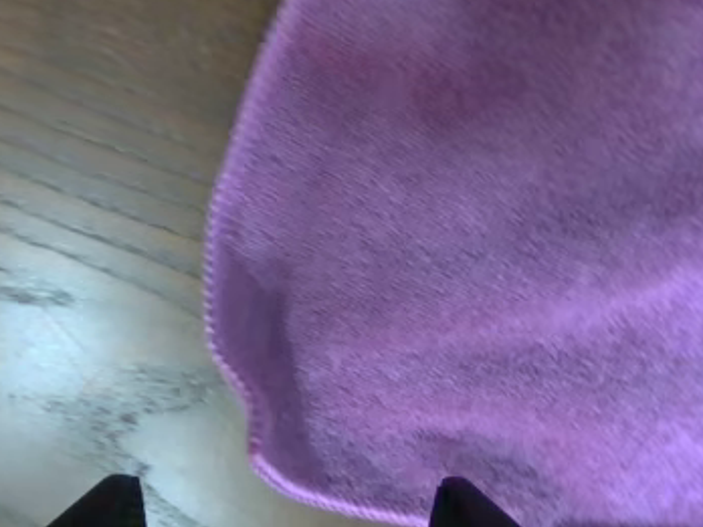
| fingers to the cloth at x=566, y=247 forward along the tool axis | 86 millimeters |
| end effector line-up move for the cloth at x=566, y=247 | right by 74 millimeters and up by 4 millimeters |
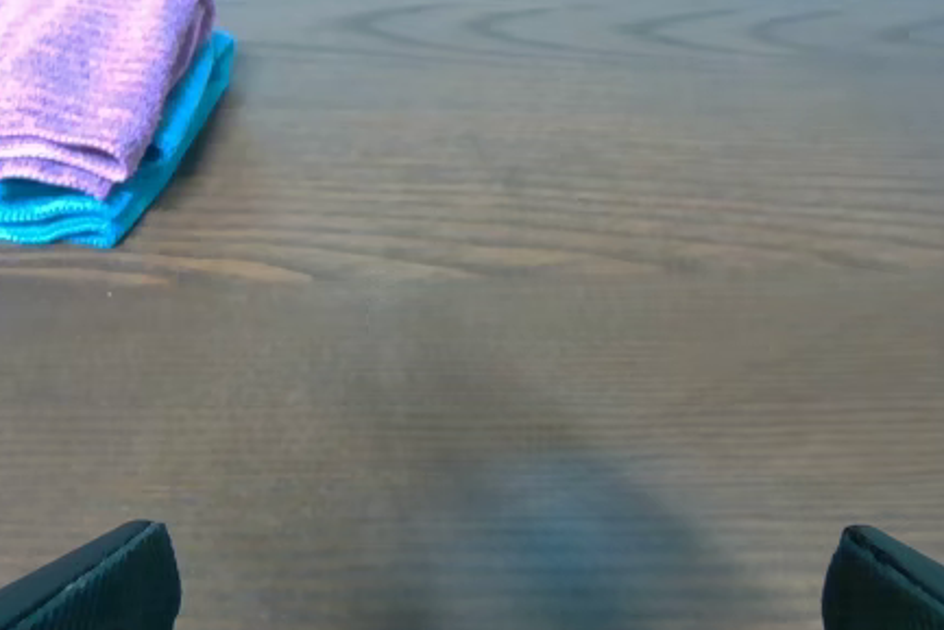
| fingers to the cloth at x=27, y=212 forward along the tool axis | 229 millimeters |
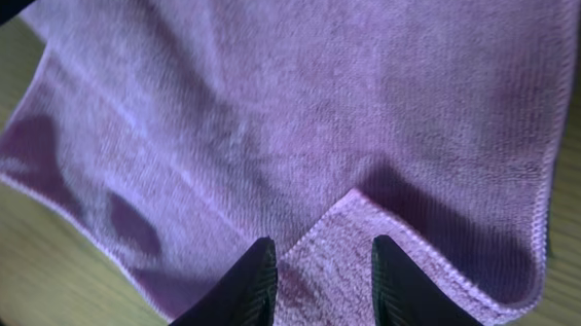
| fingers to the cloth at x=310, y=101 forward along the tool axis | 72 millimeters |
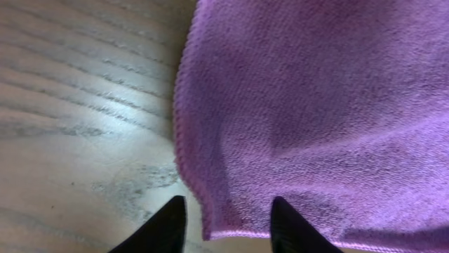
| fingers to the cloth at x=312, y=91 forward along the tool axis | 28 millimeters |
